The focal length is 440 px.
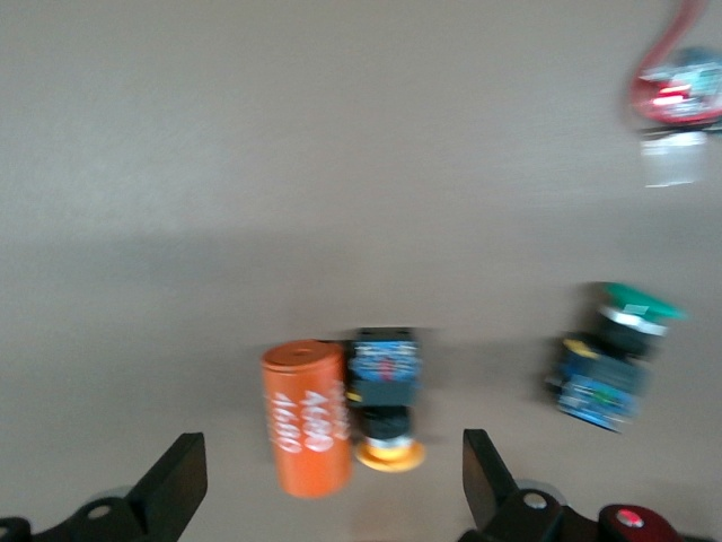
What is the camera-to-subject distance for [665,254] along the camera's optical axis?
0.25 metres

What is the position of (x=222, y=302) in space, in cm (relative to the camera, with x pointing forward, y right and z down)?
(27.3, -8.9, 1.6)

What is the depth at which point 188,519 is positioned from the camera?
136 mm

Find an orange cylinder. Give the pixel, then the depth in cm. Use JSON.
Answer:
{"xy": [305, 419], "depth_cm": 24.3}

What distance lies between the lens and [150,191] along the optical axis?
263mm

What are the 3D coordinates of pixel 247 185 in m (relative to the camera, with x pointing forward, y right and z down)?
(0.259, -0.069, -0.054)

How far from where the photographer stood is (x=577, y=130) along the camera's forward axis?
9.60 inches

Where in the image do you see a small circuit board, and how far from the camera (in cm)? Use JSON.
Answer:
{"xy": [677, 90], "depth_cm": 22.7}

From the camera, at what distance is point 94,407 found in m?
0.29

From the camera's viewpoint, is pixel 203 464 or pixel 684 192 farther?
pixel 684 192

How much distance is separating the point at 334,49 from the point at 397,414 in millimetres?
212

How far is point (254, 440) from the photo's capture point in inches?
11.36

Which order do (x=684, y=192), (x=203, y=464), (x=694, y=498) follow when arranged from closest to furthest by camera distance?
(x=203, y=464) < (x=684, y=192) < (x=694, y=498)

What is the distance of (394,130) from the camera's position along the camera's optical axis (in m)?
0.25

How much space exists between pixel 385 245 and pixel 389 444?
11.6 centimetres

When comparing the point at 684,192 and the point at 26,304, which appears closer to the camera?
the point at 684,192

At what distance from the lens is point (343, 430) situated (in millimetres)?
255

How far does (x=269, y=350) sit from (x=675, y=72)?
0.27 m

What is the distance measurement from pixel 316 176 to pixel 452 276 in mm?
100
